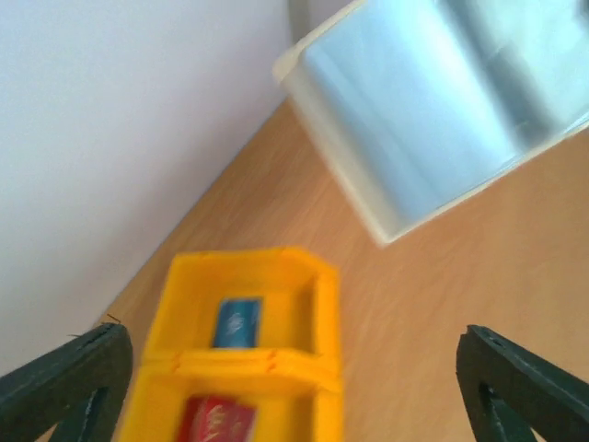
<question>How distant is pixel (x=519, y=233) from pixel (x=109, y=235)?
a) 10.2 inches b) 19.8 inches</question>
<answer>b</answer>
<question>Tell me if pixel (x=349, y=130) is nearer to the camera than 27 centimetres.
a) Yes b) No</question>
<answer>a</answer>
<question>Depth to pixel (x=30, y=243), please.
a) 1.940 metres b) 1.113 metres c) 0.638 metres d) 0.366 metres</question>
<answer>d</answer>
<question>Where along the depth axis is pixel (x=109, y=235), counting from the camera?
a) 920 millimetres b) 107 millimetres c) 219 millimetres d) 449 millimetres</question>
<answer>d</answer>
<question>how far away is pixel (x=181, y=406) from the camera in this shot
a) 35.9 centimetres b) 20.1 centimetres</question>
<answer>a</answer>
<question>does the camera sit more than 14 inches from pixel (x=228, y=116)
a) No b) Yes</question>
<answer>b</answer>
